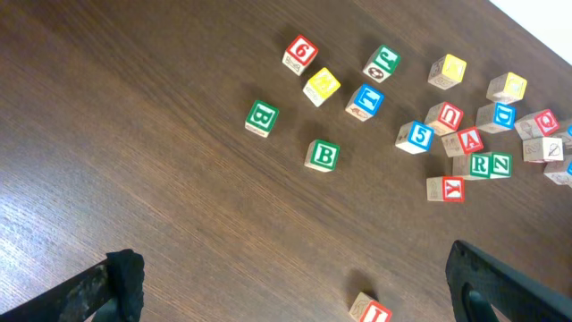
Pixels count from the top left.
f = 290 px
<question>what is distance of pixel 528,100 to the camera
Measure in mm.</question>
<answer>427 millimeters</answer>
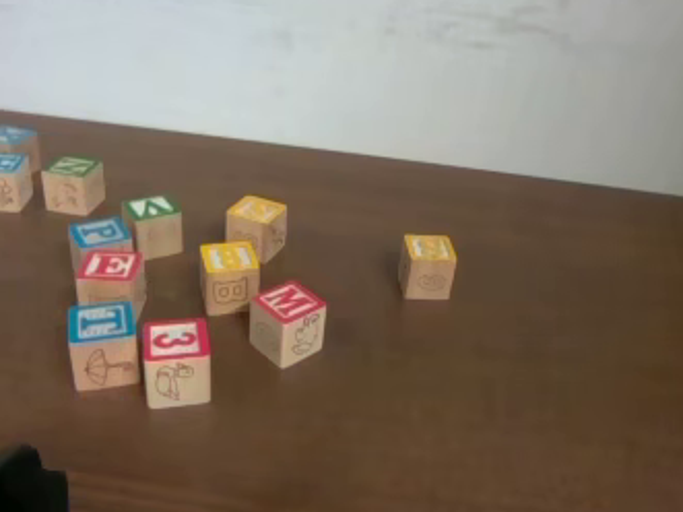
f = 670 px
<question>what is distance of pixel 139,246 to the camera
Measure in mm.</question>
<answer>433 millimeters</answer>
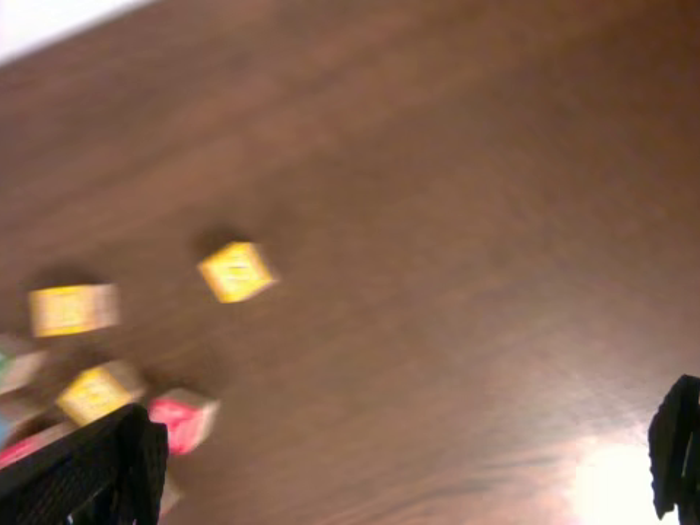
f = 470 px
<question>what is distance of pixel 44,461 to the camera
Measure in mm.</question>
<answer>70 millimeters</answer>
